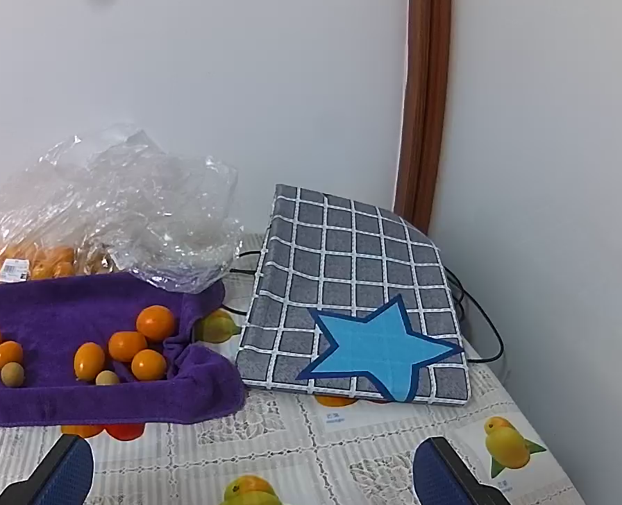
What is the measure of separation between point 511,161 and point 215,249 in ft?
1.353

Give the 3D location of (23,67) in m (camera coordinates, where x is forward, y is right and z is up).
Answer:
(0.502, -0.417, 0.306)

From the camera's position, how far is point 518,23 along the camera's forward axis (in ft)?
1.525

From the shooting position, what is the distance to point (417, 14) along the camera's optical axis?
1.996 feet

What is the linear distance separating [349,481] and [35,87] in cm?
66.6

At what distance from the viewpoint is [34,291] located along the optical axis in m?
0.466

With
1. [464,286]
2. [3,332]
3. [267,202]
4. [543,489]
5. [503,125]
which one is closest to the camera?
[543,489]

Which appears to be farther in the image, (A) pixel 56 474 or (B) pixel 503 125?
(B) pixel 503 125

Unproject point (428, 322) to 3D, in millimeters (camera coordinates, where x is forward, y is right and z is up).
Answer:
(464, 133, -75)

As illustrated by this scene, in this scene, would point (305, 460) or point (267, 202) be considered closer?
point (305, 460)

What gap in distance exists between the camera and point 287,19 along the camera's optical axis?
596 millimetres

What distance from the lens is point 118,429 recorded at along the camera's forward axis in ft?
1.079

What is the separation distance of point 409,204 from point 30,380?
2.109 ft

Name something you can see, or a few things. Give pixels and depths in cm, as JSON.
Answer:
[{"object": "grey checked cushion", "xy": [357, 309], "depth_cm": 48.5}, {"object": "purple towel", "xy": [51, 399], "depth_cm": 31.3}]

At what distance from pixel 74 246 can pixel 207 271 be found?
0.232 meters

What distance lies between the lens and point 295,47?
620mm

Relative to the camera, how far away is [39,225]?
1.792ft

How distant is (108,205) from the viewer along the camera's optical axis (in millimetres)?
554
